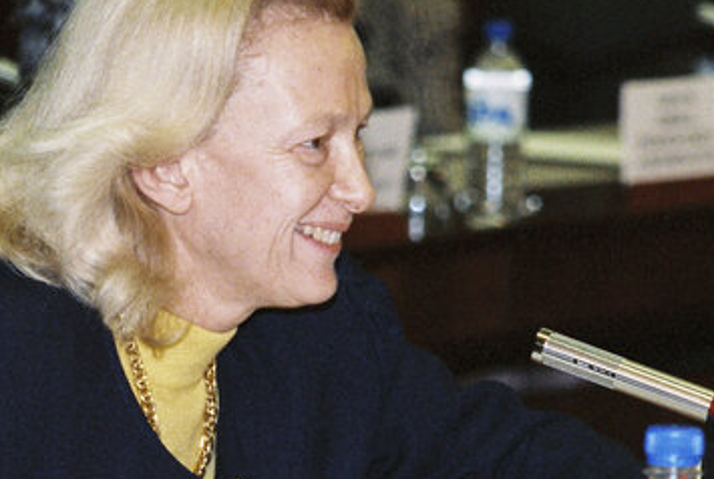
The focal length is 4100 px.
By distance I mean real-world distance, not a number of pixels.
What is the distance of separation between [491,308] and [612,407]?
4.10 ft

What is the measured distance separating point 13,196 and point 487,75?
3.34 metres

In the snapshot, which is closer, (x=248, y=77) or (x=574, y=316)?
(x=248, y=77)

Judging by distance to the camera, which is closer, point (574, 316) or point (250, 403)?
point (250, 403)

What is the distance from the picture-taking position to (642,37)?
816 cm

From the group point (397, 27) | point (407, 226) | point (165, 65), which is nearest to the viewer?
point (165, 65)

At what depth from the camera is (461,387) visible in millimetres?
3698

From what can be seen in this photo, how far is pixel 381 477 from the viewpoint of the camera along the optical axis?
3.58 m

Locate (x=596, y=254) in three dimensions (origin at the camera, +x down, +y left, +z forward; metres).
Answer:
(0.02, -0.37, 6.32)

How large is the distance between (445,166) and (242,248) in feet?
12.0

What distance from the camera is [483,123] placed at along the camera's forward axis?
6.63m

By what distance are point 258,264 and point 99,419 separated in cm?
17

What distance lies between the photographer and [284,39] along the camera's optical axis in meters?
3.13

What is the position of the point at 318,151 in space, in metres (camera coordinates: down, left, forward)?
(-0.07, 0.03, 3.18)

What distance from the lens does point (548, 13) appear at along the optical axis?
8329 mm

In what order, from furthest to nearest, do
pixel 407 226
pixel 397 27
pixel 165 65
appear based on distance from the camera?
pixel 397 27 > pixel 407 226 > pixel 165 65

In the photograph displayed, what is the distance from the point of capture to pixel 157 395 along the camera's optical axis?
3.25 m

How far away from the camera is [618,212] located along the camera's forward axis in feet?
20.6

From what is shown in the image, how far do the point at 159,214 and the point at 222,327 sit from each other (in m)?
0.11

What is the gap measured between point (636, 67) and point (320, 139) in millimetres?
5120

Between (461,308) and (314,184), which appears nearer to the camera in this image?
(314,184)

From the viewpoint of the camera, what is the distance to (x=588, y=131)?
25.4ft

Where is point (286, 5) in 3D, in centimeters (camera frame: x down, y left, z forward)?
(-18, 5, 315)
